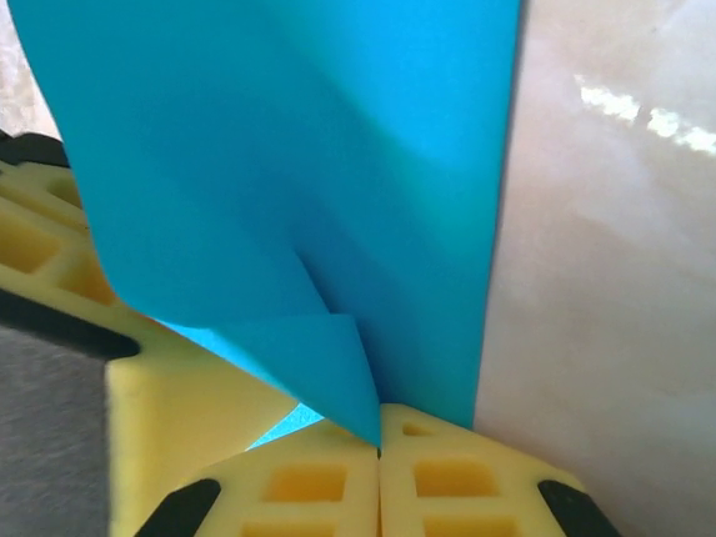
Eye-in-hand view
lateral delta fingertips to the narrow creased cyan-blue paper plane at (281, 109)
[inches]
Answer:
Left 0.7 inches.
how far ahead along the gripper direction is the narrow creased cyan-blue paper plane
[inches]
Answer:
Approx. 0.7 inches.
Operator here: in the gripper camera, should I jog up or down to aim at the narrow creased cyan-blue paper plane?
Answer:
Up.
